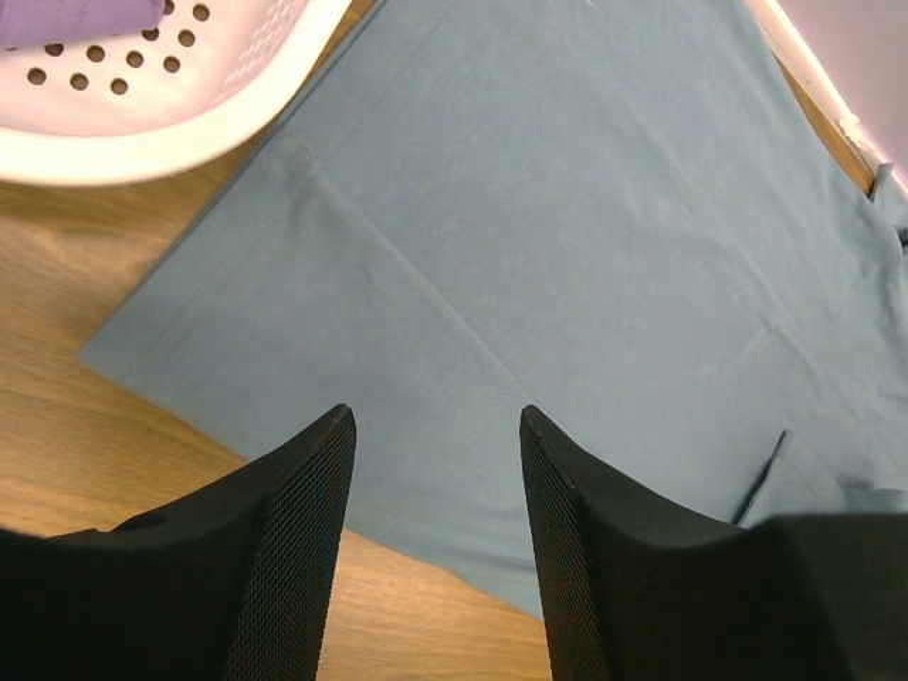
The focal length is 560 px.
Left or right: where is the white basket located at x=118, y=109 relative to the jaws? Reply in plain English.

The white basket located at x=118, y=109? left.

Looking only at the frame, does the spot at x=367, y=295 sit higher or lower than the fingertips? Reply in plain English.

The spot at x=367, y=295 is higher in the frame.

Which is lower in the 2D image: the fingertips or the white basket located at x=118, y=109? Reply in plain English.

The fingertips are lower in the 2D image.

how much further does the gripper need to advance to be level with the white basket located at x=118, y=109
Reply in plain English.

11.8 cm along the approach axis.

